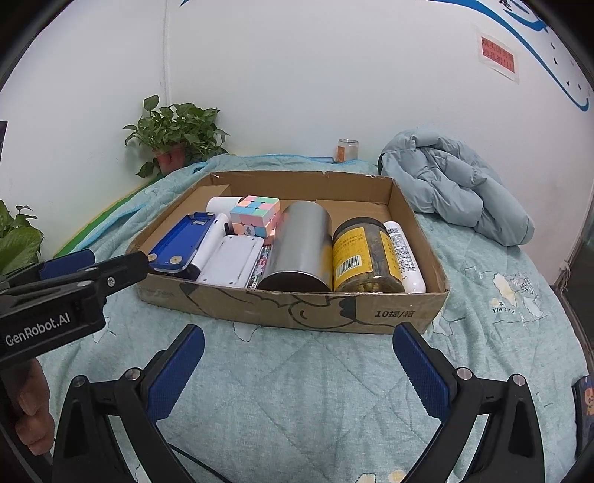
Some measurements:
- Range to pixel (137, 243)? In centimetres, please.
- 29.0 centimetres or so.
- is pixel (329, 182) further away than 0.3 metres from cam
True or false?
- True
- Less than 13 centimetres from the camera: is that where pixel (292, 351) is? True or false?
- False
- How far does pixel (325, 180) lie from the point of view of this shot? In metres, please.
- 0.481 metres.
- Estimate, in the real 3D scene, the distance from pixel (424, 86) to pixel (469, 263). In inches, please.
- 31.5 inches
